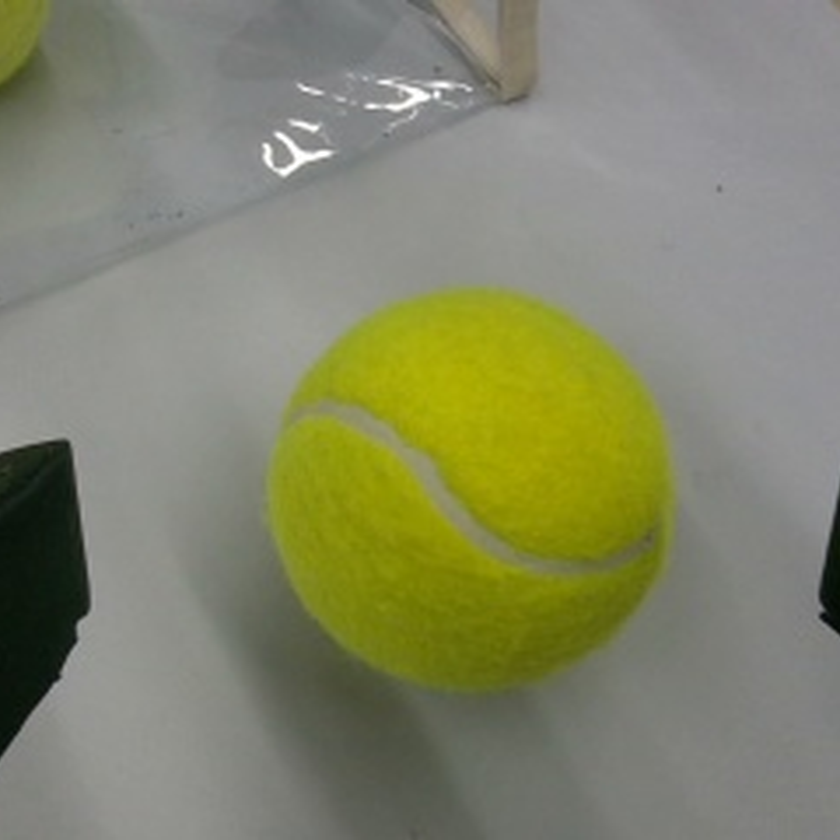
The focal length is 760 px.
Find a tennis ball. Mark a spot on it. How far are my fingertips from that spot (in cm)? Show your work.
Where the fingertips would meet: at (447, 463), depth ≈ 11.2 cm
Tennis ball: at (474, 498), depth ≈ 9.9 cm
Ahead = object depth - fingertip depth = 9.9 - 11.2 = -1.3 cm
Right of the fingertips ≈ 0.3 cm
Down from the fingertips ≈ 0.4 cm
Straight-line distance = sqrt(ahead^2 + right^2 + down^2) = sqrt((-1.3)^2 + 0.3^2 + 0.4^2) = 1.4 cm
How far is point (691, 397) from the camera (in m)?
0.18
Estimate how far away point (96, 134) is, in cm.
19.7
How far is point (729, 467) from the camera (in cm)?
17.2
